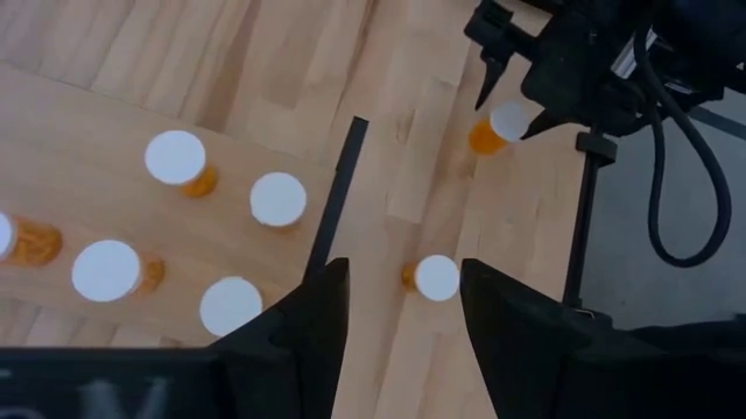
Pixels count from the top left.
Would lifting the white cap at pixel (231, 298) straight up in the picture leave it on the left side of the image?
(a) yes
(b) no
a
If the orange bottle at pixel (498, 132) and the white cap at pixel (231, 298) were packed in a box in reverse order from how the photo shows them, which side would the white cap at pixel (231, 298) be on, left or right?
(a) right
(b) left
a
